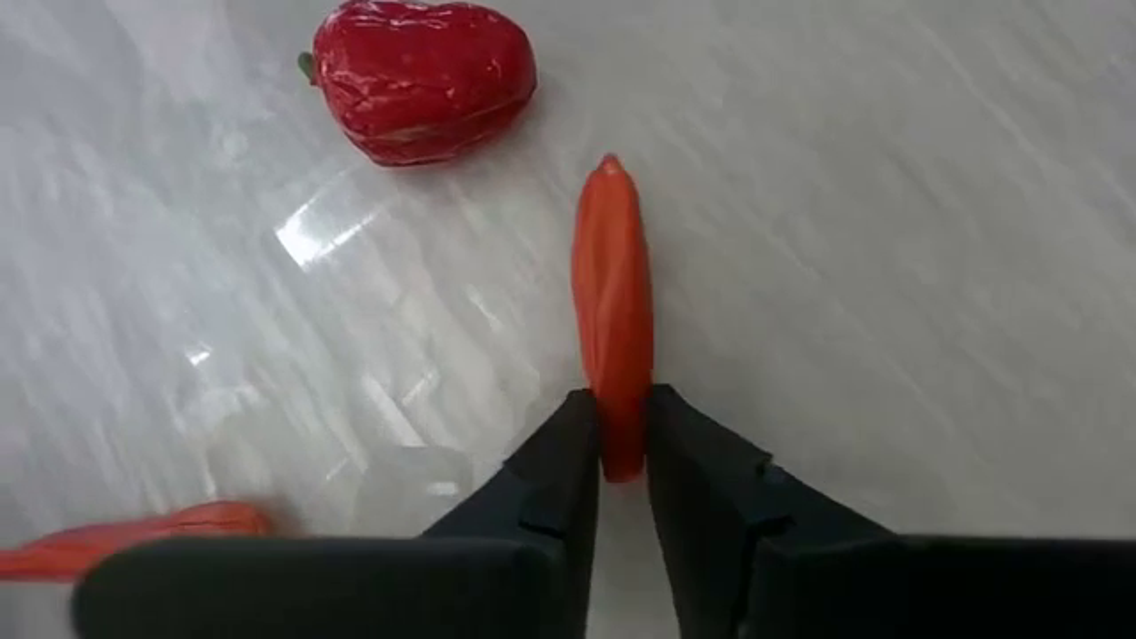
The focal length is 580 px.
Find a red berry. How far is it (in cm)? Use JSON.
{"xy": [423, 80], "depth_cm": 9.7}
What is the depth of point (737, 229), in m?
0.108
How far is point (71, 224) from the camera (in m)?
0.118
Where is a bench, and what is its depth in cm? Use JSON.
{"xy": [923, 212], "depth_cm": 10.6}
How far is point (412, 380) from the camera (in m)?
0.108
